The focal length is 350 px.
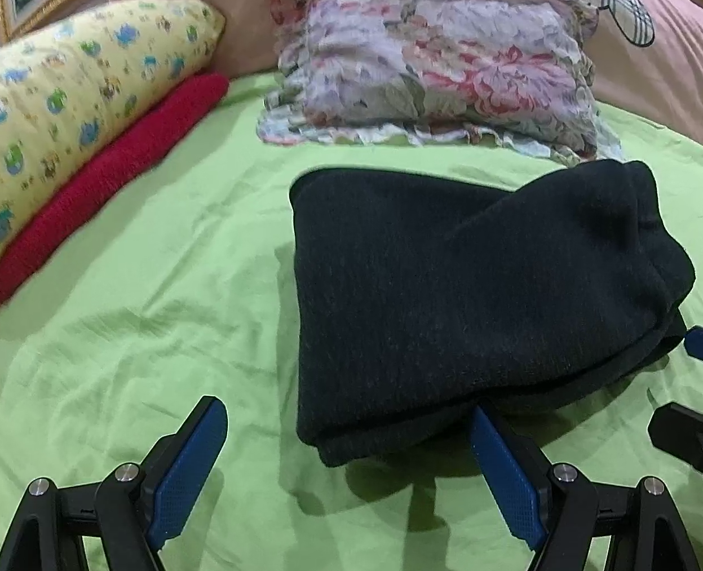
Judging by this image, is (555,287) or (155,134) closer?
(555,287)

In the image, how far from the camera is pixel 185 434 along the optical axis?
8.4cm

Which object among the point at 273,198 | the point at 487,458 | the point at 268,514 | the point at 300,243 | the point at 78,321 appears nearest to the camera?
the point at 487,458

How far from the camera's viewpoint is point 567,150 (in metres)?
0.321

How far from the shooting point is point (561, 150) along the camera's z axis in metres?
0.325

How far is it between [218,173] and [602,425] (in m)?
0.372

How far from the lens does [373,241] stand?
14.8 cm

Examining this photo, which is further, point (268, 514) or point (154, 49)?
point (154, 49)

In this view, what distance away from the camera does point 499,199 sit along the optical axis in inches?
6.57

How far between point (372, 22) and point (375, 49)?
0.049 meters

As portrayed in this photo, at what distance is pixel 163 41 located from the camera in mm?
308

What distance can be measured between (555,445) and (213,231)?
263 millimetres

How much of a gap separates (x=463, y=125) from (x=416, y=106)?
2.21 inches

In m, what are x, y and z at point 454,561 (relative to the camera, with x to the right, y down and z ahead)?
(0.043, 0.111, 0.104)

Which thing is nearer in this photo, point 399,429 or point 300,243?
point 399,429

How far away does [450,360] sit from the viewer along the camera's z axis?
0.114 meters

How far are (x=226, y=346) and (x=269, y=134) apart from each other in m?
0.282

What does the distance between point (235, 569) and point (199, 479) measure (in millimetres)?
61

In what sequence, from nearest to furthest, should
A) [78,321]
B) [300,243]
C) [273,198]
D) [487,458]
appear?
[487,458] < [300,243] < [78,321] < [273,198]

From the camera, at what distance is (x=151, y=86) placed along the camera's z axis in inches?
12.82

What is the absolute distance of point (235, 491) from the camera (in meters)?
0.126

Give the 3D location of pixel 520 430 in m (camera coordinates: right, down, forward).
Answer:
(0.084, 0.070, 0.146)

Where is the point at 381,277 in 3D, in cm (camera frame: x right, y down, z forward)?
(1.2, -0.3, 13.7)
